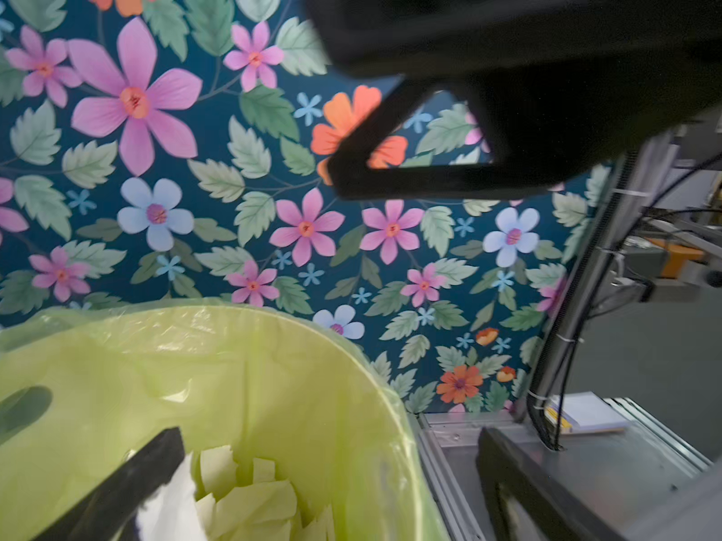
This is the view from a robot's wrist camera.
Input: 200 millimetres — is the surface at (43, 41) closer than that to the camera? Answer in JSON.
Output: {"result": false}
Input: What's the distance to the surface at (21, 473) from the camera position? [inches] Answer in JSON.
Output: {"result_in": 6.9}
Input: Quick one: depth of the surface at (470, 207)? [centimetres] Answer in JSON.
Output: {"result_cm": 44.6}
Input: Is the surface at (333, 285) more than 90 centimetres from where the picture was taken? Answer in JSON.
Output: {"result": false}
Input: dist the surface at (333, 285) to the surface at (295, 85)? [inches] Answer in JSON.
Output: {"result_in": 9.6}
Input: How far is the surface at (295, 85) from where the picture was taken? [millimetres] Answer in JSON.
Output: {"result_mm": 339}
